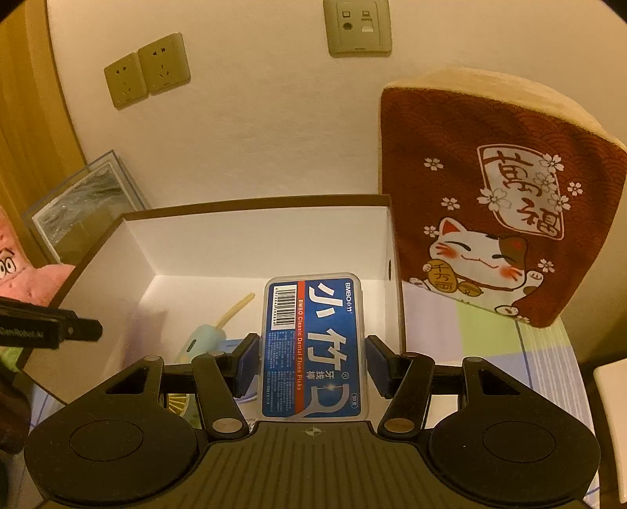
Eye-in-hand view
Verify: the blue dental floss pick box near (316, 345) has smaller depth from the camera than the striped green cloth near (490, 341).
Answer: Yes.
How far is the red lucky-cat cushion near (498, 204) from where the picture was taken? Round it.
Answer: Depth: 22 centimeters.
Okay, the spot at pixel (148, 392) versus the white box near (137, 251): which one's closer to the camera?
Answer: That's the spot at pixel (148, 392).
